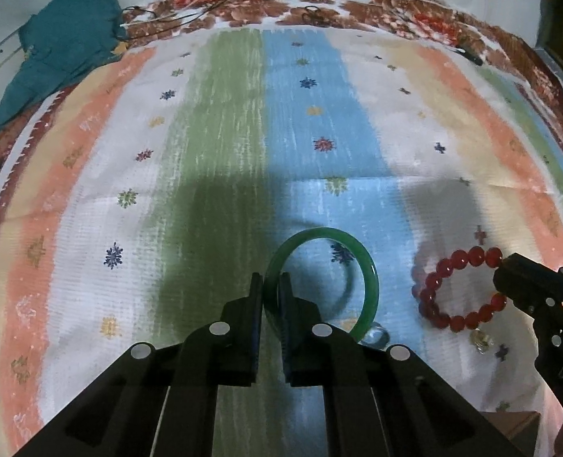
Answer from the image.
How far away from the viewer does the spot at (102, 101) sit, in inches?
~11 inches.

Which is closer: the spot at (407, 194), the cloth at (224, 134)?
The spot at (407, 194).

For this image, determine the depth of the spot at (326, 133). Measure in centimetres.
~25 centimetres.

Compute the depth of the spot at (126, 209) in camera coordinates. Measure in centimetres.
~20 centimetres.

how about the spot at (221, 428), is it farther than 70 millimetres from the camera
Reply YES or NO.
YES.

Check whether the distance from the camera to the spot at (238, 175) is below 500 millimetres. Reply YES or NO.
YES.

